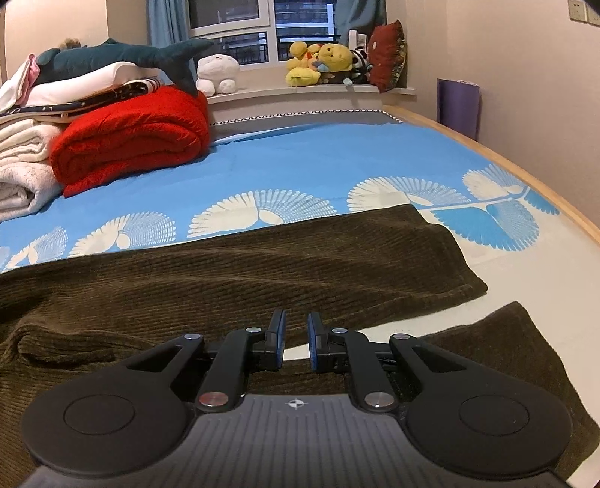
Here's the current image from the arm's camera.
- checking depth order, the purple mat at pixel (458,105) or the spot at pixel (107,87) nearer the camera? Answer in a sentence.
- Comparing the purple mat at pixel (458,105) with the spot at pixel (107,87), the nearer to the camera is the spot at pixel (107,87).
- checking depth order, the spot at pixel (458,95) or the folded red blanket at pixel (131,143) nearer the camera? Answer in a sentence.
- Comparing the spot at pixel (458,95) with the folded red blanket at pixel (131,143), the nearer to the camera is the folded red blanket at pixel (131,143).
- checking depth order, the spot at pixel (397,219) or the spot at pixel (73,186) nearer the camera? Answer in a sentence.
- Comparing the spot at pixel (397,219) with the spot at pixel (73,186), the nearer to the camera is the spot at pixel (397,219).
